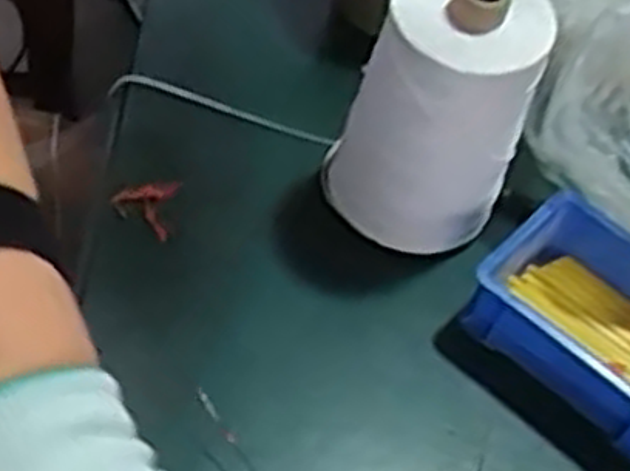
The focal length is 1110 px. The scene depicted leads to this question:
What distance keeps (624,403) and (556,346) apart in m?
0.047

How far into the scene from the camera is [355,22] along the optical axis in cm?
80.8

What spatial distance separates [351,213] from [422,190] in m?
0.071

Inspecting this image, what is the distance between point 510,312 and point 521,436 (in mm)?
72

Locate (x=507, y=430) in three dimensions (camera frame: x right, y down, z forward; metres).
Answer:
(0.110, 0.112, 0.642)

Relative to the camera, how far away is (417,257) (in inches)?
27.24

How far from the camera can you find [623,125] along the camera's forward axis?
2.410 feet

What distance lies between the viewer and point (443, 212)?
665mm

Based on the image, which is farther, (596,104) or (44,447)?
(596,104)

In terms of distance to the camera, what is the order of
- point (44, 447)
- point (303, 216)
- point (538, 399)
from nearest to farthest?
point (44, 447), point (538, 399), point (303, 216)

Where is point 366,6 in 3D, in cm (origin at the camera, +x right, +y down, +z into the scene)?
(3.5, -16.0, 80.1)

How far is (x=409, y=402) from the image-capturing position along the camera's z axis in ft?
2.129

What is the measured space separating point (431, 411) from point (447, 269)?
0.318ft

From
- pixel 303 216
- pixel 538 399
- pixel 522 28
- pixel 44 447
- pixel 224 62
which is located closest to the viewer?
pixel 44 447

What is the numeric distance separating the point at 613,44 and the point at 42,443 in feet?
1.721

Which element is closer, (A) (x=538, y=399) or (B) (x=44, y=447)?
(B) (x=44, y=447)

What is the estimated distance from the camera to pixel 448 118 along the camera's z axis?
0.609 metres

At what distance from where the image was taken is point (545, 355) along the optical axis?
0.631 metres

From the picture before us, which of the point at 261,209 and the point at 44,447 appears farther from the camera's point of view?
the point at 261,209

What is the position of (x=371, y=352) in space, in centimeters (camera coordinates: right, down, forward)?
(3.4, 7.1, 66.8)

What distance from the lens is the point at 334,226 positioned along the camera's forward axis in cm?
71.7

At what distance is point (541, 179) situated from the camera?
2.358 ft

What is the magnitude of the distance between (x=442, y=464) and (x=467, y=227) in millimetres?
151
